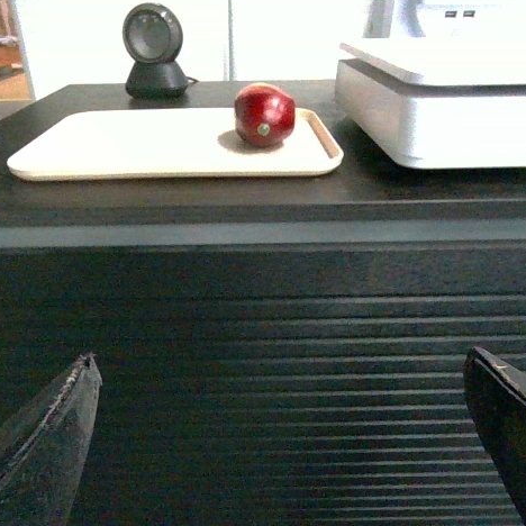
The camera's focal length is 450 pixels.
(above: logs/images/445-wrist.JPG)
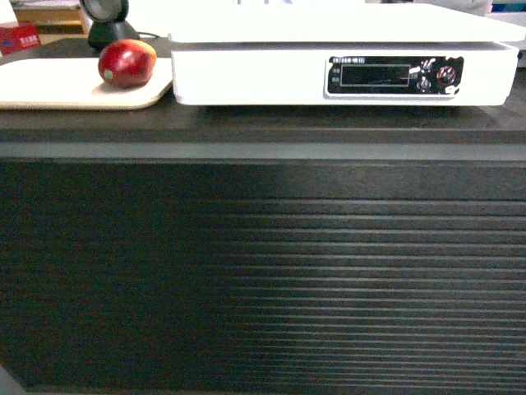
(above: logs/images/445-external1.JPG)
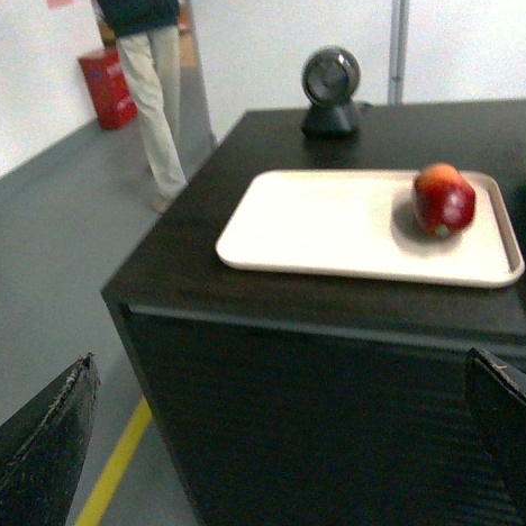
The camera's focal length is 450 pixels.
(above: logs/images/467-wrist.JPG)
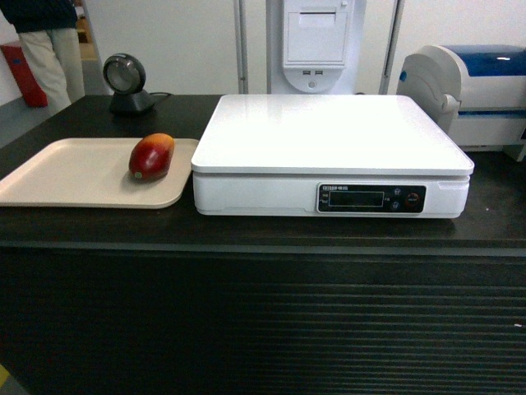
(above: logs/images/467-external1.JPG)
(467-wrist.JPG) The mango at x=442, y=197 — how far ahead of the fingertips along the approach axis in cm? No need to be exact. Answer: About 34 centimeters.
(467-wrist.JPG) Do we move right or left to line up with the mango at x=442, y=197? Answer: Right.
